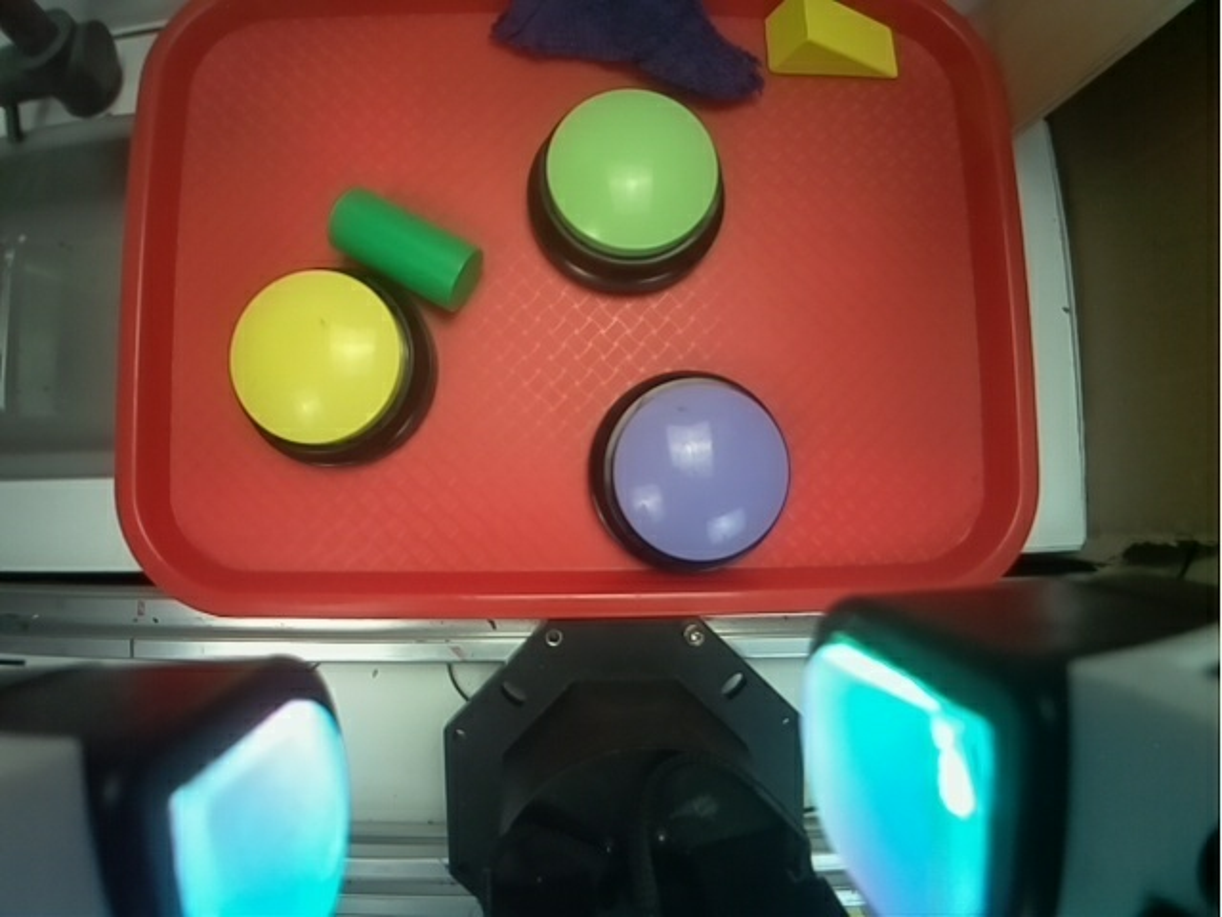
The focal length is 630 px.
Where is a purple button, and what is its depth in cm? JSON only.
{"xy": [695, 470], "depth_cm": 24.9}
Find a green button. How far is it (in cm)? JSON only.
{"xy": [631, 176], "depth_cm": 25.0}
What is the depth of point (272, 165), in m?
0.28
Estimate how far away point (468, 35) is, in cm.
28.7
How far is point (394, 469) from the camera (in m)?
0.28
